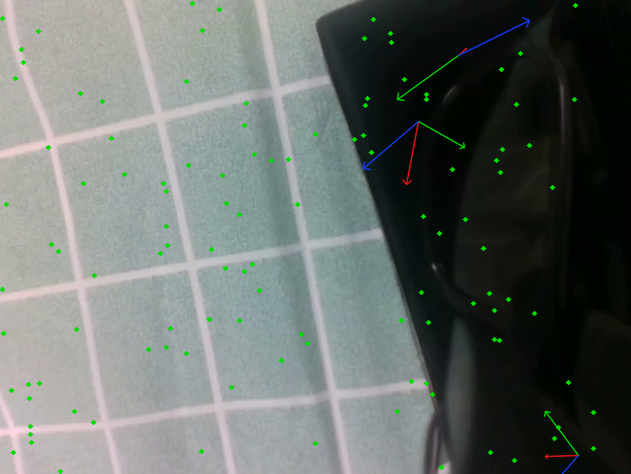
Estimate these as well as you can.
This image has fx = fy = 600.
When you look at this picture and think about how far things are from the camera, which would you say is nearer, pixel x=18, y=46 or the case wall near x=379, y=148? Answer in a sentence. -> The case wall near x=379, y=148 is the nearer one.
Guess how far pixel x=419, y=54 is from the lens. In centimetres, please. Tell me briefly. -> Close to 16.2 centimeters.
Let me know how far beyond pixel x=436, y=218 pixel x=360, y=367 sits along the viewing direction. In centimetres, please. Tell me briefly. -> Looks like 3.1 centimeters.
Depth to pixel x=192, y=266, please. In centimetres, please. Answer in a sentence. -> I'd estimate 20.9 centimeters.
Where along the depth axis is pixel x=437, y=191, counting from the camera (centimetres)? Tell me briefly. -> Approximately 16.7 centimeters.
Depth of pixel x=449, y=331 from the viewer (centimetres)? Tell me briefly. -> Close to 16.7 centimeters.
